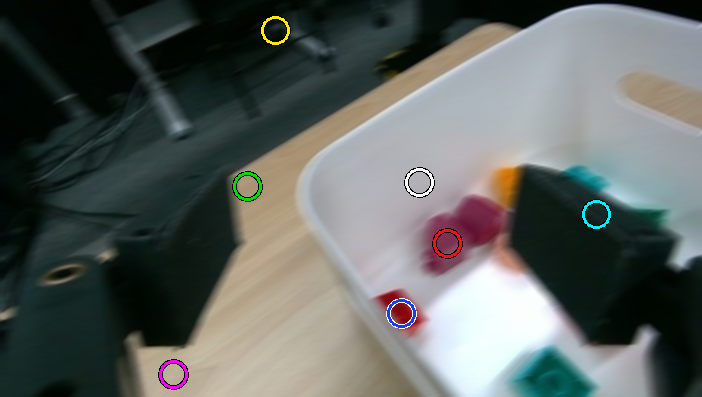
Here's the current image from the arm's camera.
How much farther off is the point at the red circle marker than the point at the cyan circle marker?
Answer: 19.8 centimeters
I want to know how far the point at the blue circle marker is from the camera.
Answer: 26.1 centimeters
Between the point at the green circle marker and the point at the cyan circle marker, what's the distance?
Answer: 36.5 centimeters
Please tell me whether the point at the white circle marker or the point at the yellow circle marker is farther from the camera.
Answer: the point at the yellow circle marker
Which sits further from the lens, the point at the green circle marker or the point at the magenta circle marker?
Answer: the point at the green circle marker
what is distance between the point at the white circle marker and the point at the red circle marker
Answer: 5.1 centimeters
